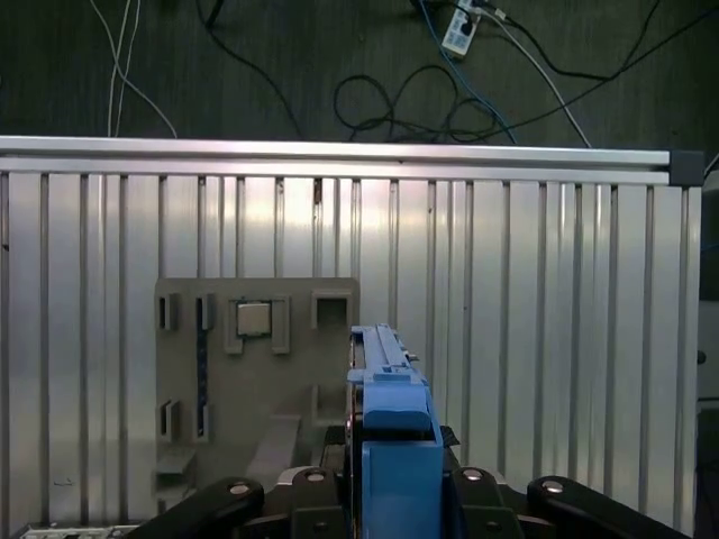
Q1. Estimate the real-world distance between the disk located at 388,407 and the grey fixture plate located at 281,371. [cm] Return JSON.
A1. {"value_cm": 35.6}

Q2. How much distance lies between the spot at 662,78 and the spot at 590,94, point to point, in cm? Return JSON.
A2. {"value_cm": 24.1}

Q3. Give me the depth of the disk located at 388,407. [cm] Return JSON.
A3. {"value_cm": 11.8}

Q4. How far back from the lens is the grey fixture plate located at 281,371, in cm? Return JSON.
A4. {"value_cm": 45.8}

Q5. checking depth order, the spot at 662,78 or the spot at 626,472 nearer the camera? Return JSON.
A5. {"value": "spot at 626,472"}

